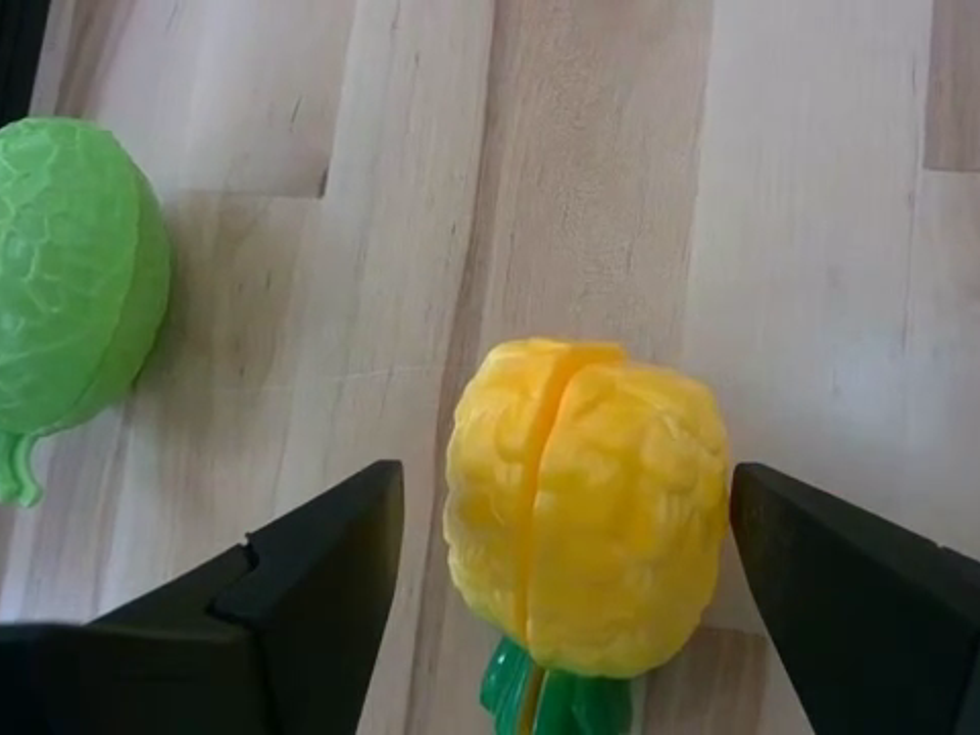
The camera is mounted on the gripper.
To face the green toy melon at pixel <31, 276> head-on, the hand should translate 10.3 centimetres left and 3.0 centimetres up.
The fingertips would draw level with the green toy melon at pixel <31, 276> after a forward move of 2.9 centimetres.
Straight-line range from the fingertips to the yellow toy fruit at pixel <586, 507>: 1.2 centimetres.
